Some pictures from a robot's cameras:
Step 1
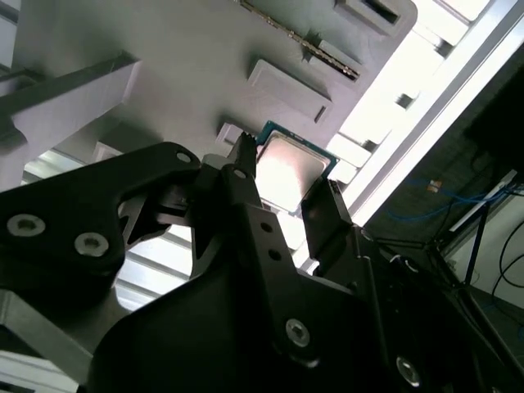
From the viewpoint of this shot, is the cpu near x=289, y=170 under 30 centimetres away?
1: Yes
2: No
1
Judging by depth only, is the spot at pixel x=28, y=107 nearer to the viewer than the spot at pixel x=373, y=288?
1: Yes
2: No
2
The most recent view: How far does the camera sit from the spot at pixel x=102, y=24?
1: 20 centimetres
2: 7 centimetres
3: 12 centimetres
1
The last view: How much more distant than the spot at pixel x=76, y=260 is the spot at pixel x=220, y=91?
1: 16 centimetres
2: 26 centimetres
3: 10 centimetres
1
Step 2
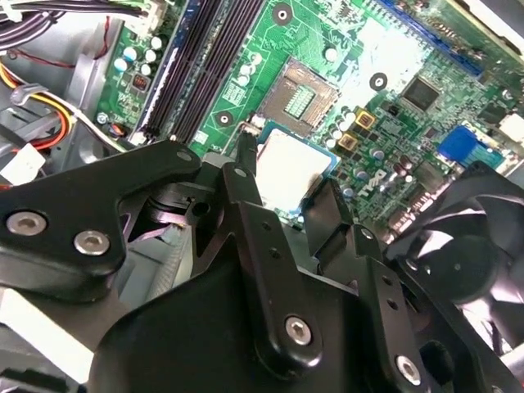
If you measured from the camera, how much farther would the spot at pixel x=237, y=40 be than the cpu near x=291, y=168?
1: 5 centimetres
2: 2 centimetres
1
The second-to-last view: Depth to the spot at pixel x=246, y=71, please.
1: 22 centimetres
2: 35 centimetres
1
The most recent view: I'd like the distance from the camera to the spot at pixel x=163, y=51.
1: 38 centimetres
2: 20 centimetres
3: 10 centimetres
2
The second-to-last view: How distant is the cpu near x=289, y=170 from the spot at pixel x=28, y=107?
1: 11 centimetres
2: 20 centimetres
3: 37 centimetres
1
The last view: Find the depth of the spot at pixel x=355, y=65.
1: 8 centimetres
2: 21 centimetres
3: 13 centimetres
2
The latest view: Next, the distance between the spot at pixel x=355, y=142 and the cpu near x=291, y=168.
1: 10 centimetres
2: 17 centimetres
1
